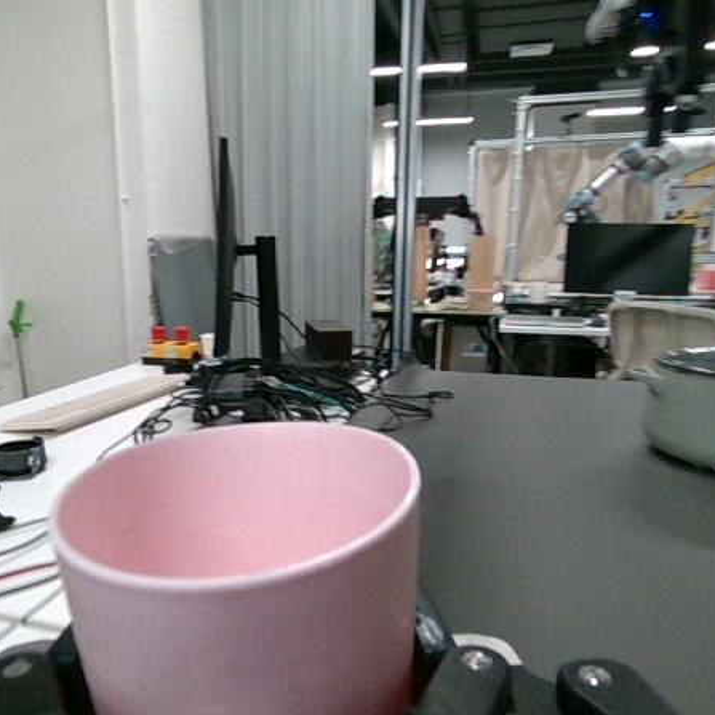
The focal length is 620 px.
Am I right that the black monitor located at (643,259) is wider than 1.4 feet?
no
distance from camera to the pink cup?
around 0.5 feet
how long is the thing, the black monitor located at (643,259)
around 1.8 feet
